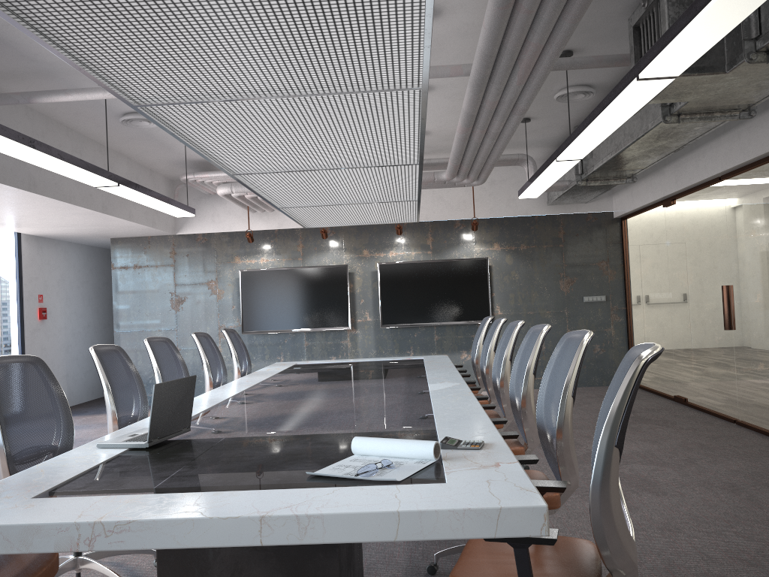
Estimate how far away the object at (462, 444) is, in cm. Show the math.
Edge pixels: (440, 442), (483, 445)
Physical span ≈ 17.2 cm
Span in the image = √((483 - 440)² + (445 - 442)²) = 43 px
Focal length ≈ 670 px
Distance from the camera = focal length × physical span / span in the image = 670 × 17.2 / 43 = 268.0 cm
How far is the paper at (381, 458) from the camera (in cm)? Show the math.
Edge pixels: (307, 472), (440, 446)
Physical span ≈ 48.6 cm
Span in the image = √((440 - 307)² + (472 - 446)²) = 136 px
Distance from the camera = focal length × physical span / span in the image = 670 × 48.6 / 136 = 239.4 cm
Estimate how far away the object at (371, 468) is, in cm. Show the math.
Edge pixels: (355, 476), (391, 460)
Physical span ≈ 13.5 cm
Span in the image = √((391 - 355)² + (476 - 460)²) = 39 px
Distance from the camera = focal length × physical span / span in the image = 670 × 13.5 / 39 = 231.9 cm
